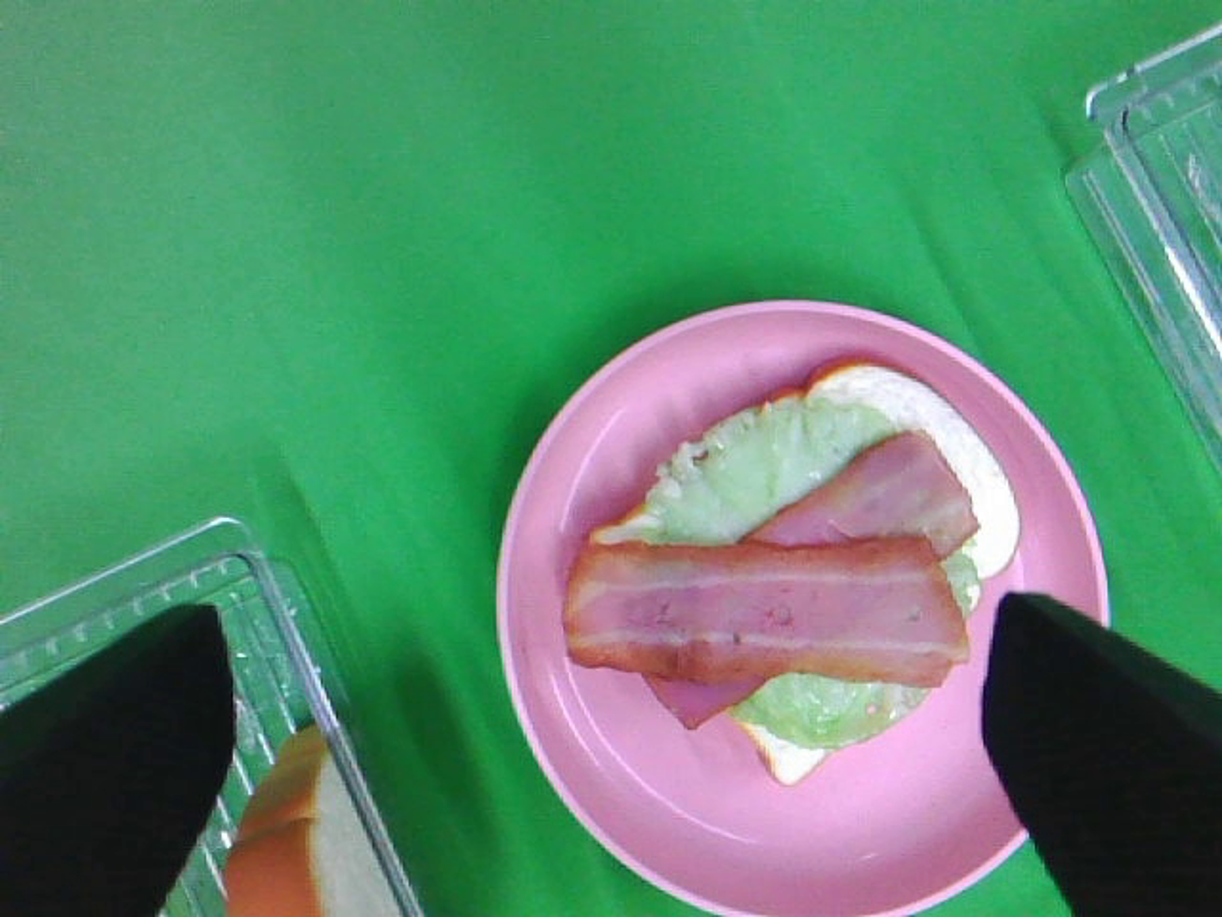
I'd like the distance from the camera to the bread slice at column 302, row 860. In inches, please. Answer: About 8.7 in
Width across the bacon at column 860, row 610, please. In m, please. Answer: About 0.044 m
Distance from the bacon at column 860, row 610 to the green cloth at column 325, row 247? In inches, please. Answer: About 9.2 in
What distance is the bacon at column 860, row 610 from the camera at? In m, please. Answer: About 0.322 m
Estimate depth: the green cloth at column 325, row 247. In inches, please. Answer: About 13.9 in
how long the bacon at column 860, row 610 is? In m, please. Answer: About 0.132 m
